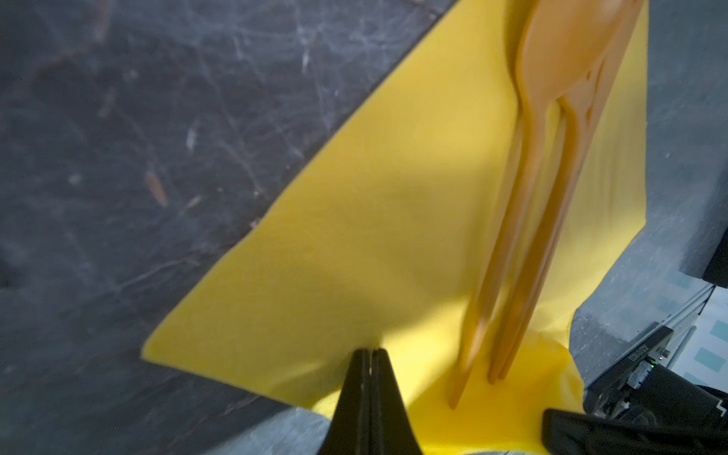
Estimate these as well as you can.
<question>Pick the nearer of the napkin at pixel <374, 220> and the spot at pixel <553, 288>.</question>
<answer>the napkin at pixel <374, 220></answer>
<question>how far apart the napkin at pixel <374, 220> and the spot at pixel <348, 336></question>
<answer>40 millimeters</answer>
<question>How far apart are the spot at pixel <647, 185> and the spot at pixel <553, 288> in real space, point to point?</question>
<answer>100 millimeters</answer>
